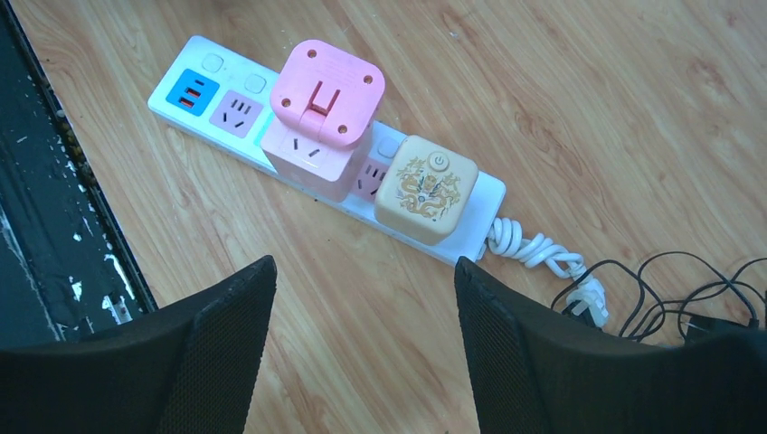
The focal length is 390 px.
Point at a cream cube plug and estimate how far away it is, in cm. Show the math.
Location: (427, 185)
Opposite edges: (387, 173), (463, 209)
Span in the image = sqrt((463 - 387)^2 + (209 - 173)^2) = 84 px
Real span ≈ 5.6 cm
Distance from the camera = focal length * real span / span in the image = 390 * 5.6 / 84 = 26.0 cm
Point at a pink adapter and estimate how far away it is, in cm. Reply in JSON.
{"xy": [328, 88], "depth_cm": 24.5}
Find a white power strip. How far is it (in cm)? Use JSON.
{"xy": [224, 72], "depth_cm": 32.8}
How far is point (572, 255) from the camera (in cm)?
32.0
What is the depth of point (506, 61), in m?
0.38
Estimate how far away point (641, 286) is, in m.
0.32
